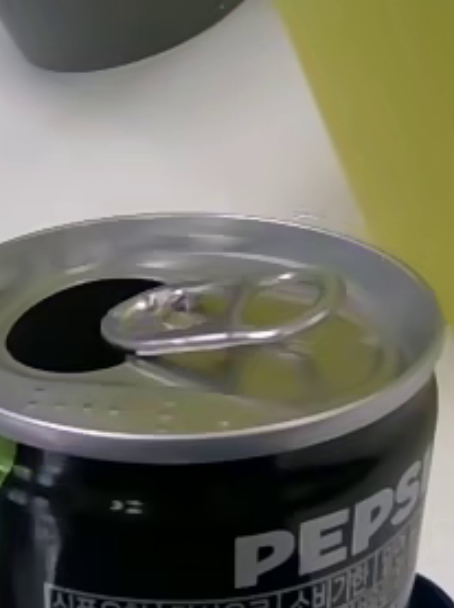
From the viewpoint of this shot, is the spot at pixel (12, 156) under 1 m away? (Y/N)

Y

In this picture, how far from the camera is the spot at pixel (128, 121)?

~0.398 m

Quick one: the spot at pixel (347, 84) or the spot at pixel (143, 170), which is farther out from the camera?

the spot at pixel (143, 170)

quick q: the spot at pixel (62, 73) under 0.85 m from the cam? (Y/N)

Y

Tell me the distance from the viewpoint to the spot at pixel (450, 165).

~0.212 m

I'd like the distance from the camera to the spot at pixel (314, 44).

~0.220 m

